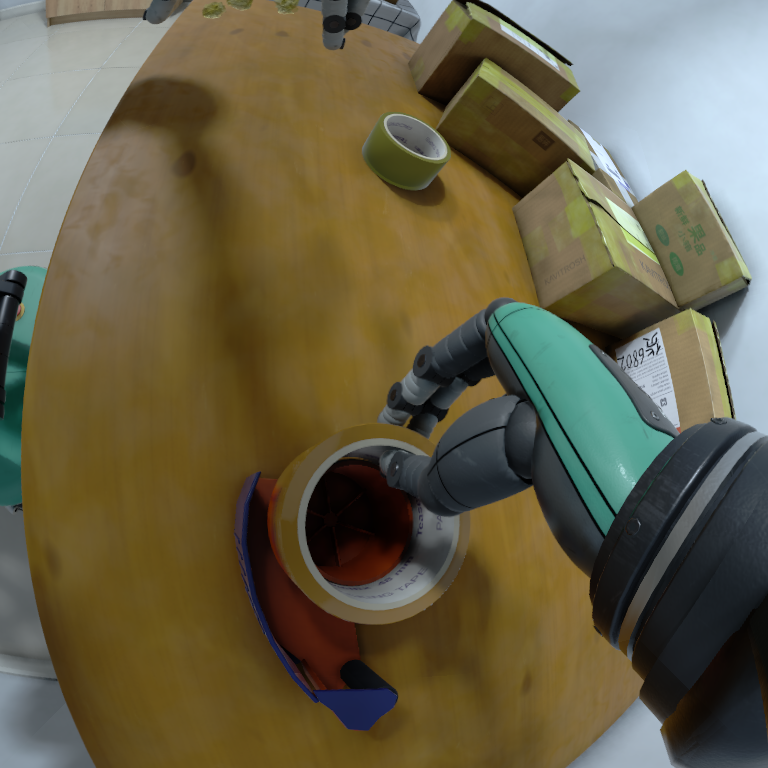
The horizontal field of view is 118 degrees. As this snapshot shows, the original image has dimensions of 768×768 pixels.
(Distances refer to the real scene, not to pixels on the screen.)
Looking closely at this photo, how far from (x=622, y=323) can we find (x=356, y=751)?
59.6 cm

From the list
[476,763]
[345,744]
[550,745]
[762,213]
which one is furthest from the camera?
[762,213]

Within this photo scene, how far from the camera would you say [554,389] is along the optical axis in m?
0.09

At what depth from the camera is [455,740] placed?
227mm

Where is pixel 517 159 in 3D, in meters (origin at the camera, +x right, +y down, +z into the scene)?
(0.194, -0.327, 0.454)

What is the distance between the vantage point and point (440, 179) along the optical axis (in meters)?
0.43

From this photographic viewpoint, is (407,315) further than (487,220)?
No

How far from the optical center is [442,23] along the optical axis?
0.42 metres

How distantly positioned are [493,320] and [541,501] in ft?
0.22

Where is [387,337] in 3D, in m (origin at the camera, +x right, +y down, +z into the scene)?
(0.003, -0.040, 0.317)

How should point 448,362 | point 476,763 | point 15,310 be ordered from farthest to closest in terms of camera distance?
point 15,310, point 476,763, point 448,362

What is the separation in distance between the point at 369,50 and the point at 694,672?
804mm

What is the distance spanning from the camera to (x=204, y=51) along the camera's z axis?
0.33 meters

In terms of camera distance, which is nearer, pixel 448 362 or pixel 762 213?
pixel 448 362

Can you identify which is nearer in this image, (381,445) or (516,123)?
(381,445)

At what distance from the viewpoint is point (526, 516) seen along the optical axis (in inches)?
12.99

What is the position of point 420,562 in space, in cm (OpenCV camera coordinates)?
(2.0, 9.7, 18.7)

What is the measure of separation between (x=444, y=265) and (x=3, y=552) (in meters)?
1.20

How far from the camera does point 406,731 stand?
0.706 feet

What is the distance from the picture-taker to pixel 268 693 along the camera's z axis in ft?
0.62

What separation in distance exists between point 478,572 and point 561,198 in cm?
43.9

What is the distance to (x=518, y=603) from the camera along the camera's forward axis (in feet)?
0.98

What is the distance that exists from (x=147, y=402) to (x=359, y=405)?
0.514 feet
